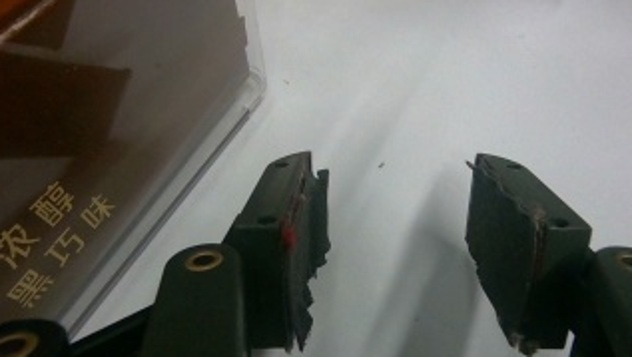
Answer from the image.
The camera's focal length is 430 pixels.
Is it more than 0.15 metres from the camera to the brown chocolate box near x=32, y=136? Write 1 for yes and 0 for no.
0
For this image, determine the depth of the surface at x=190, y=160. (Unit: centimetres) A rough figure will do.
Maybe 12 centimetres.
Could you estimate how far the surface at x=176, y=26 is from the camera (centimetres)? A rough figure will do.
9 centimetres, roughly.
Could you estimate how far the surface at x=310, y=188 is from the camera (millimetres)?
The depth is 89 millimetres.
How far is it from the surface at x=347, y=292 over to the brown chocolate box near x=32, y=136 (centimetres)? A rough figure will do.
About 7 centimetres apart.
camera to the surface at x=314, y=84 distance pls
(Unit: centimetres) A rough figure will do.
About 14 centimetres.
